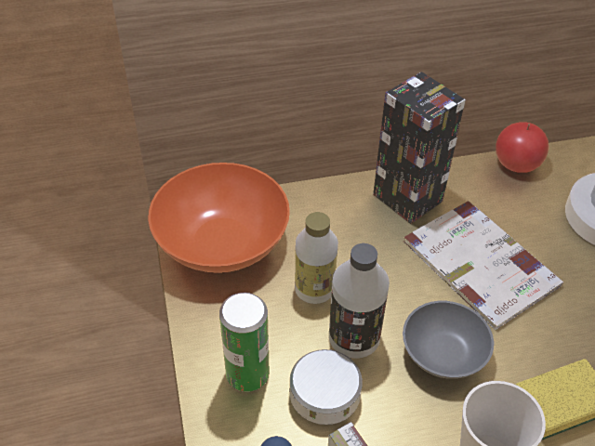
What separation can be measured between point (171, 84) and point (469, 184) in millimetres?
535

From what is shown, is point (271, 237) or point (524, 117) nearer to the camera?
point (271, 237)

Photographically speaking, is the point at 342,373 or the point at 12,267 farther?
the point at 12,267

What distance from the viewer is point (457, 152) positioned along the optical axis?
63.62 inches

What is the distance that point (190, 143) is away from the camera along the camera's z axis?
1431 millimetres

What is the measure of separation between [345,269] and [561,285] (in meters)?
0.339

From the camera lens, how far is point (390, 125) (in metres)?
1.026

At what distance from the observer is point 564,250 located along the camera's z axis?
1074mm

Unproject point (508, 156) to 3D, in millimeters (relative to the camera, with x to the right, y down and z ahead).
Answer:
(313, -99, 1141)

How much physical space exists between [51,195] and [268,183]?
1.240 m

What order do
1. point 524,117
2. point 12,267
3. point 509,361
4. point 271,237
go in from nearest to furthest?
point 509,361
point 271,237
point 524,117
point 12,267

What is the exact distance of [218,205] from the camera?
3.640ft

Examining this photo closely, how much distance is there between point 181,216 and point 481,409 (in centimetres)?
48.7

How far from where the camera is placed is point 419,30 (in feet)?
4.455

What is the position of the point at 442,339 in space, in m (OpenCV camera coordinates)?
(0.182, 0.147, 0.968)

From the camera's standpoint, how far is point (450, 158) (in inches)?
41.88

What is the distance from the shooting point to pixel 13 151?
225.9 cm
